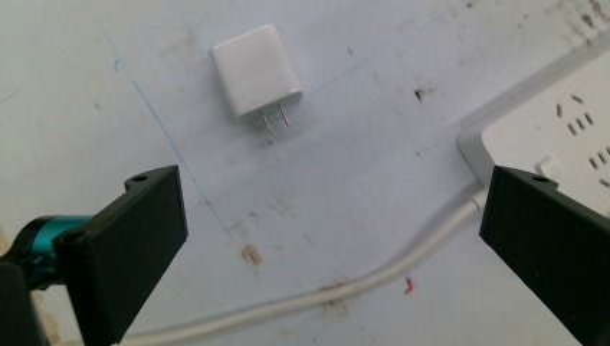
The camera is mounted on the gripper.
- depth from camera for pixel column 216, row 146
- I'd say 222mm.
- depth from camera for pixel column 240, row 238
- I'd say 219mm.
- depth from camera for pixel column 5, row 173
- I'd say 220mm.
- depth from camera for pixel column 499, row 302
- I'd say 219mm.
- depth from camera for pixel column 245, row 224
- I'd say 220mm.
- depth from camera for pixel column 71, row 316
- I'd say 217mm.
